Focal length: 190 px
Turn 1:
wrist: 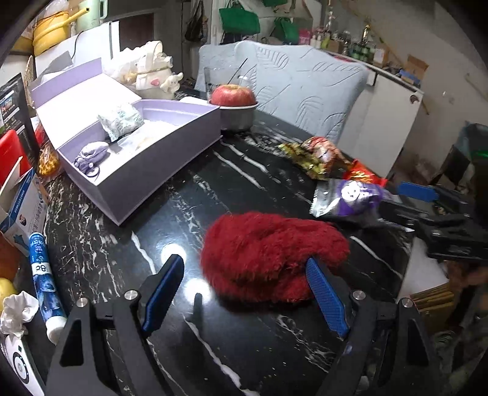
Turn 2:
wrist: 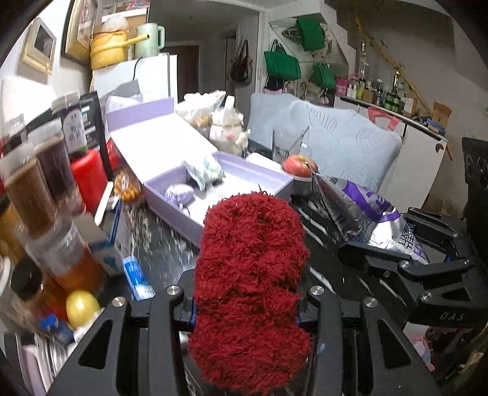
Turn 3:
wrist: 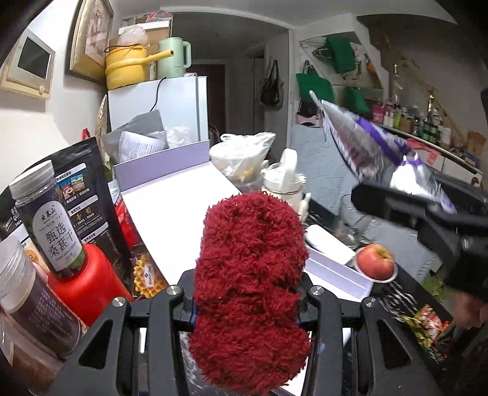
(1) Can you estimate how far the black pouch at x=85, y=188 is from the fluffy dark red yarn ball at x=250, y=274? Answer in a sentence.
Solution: The actual distance between the fluffy dark red yarn ball at x=250, y=274 and the black pouch at x=85, y=188 is close to 28 centimeters.
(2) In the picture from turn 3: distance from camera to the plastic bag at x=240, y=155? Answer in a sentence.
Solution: The z-distance from the camera to the plastic bag at x=240, y=155 is 43 centimeters.
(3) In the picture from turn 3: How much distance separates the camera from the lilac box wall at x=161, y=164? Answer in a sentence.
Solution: The lilac box wall at x=161, y=164 lies at roughly 35 centimeters from the camera.
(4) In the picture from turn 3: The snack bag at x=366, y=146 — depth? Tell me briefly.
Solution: The snack bag at x=366, y=146 sits 8 centimeters from the camera.
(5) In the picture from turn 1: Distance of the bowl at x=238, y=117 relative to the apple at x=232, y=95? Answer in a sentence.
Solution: The apple at x=232, y=95 and the bowl at x=238, y=117 are 4 centimeters apart.
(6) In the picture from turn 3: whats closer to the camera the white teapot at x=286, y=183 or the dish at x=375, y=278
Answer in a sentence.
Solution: Between the white teapot at x=286, y=183 and the dish at x=375, y=278, the one more in the foreground is the dish.
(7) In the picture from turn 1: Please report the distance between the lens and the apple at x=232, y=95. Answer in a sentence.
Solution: The distance from the camera to the apple at x=232, y=95 is 27 centimeters.
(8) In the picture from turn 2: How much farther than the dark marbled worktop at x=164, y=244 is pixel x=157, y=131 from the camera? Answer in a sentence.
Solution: The range offset of pixel x=157, y=131 beyond the dark marbled worktop at x=164, y=244 is 15 centimeters.
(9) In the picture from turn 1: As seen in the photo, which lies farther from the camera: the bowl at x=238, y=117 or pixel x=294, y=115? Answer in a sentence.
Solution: Of the bowl at x=238, y=117 and pixel x=294, y=115, the one farther from the camera is pixel x=294, y=115.
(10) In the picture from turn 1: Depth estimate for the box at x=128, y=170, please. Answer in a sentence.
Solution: The box at x=128, y=170 lies at roughly 16 centimeters from the camera.
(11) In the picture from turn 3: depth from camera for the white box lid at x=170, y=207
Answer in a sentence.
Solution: The white box lid at x=170, y=207 sits 32 centimeters from the camera.
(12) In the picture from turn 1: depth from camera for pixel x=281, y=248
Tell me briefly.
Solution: The distance from the camera to pixel x=281, y=248 is 11 centimeters.
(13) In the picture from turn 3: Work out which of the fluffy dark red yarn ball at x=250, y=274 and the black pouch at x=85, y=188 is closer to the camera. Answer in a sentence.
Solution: Looking at the fluffy dark red yarn ball at x=250, y=274 and the black pouch at x=85, y=188, what sits nearer the lens is the fluffy dark red yarn ball.
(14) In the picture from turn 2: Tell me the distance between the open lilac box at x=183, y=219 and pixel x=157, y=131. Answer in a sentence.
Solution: distance from the open lilac box at x=183, y=219 to pixel x=157, y=131 is roughly 30 centimeters
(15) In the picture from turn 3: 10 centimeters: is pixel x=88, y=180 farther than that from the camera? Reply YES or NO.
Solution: YES
